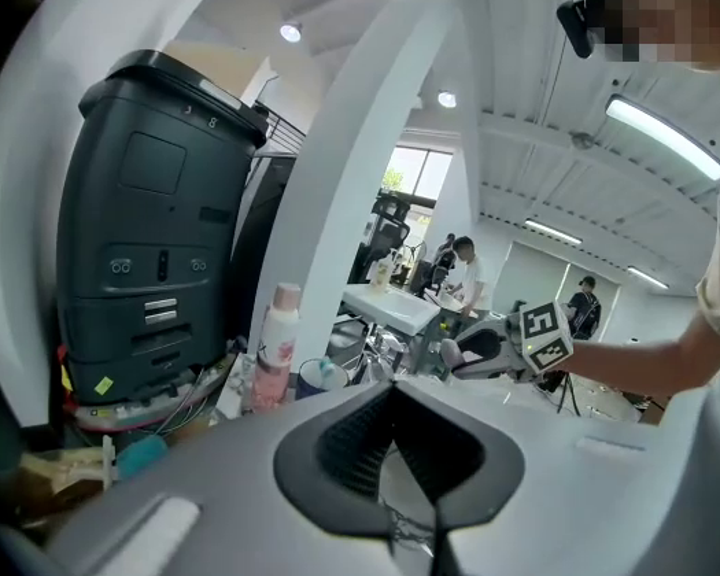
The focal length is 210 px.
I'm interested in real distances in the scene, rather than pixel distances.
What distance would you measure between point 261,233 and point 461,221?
4.767 metres

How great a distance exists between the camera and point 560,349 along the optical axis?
0.653ft

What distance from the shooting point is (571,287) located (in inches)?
120.88

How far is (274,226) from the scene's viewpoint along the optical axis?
683 mm

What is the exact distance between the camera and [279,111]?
160.58 inches

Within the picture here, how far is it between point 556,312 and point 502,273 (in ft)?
15.576

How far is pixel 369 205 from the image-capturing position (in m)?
0.691

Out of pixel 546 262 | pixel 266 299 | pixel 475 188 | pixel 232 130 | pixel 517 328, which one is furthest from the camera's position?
pixel 546 262

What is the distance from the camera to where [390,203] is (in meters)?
1.394

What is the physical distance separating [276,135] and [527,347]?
613.2cm

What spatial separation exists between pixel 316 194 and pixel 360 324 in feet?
5.072

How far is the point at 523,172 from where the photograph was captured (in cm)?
213.6

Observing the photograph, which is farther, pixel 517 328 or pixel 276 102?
pixel 276 102

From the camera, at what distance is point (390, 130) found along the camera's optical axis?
0.596 m

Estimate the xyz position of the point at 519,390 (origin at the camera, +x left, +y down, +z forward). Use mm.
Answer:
(-1925, 1300, 1972)

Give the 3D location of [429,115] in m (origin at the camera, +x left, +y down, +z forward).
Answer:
(-1.699, -4.521, 4.239)

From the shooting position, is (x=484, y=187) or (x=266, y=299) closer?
(x=266, y=299)

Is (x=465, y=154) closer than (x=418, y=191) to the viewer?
Yes

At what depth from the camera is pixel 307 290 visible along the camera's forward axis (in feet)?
2.042

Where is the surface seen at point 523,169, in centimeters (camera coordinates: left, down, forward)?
(-220.5, -165.5, 208.1)

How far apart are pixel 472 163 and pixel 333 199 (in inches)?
107.75

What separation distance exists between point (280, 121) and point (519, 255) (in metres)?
6.538

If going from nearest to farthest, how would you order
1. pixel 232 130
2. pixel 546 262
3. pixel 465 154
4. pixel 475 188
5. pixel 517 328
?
pixel 517 328
pixel 232 130
pixel 465 154
pixel 475 188
pixel 546 262
